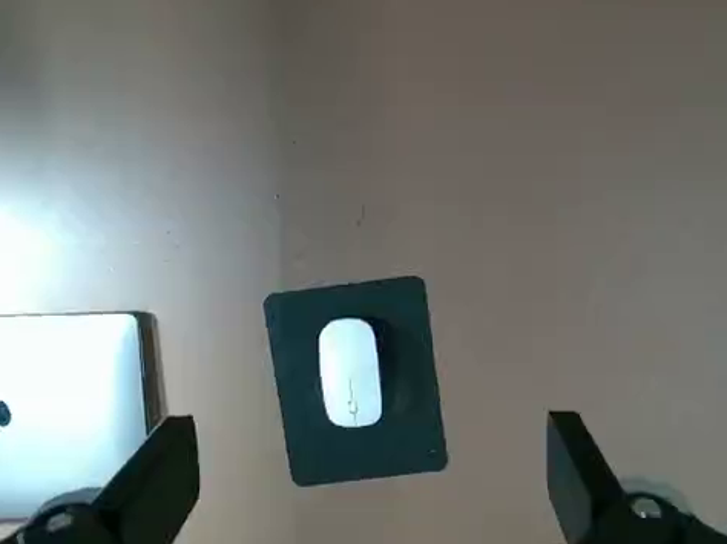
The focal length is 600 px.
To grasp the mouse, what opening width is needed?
I'd say 6.1 centimetres.

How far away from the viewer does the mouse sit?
Somewhere near 58.8 centimetres.

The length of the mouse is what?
11.1 centimetres, roughly.

